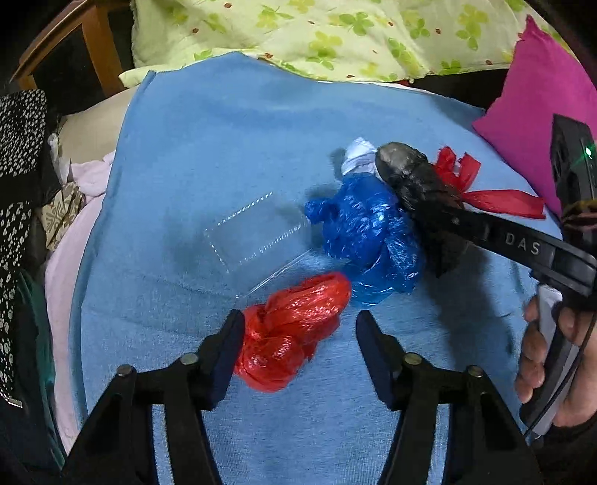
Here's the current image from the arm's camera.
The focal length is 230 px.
Find a black bag and give the pixel.
(x=414, y=183)
Find the distance between the crumpled blue bag at (x=366, y=238) and the camera. Report lengths in centimeters. A rough figure will do. Leave out the unit.
16
Any blue towel in view?
Yes
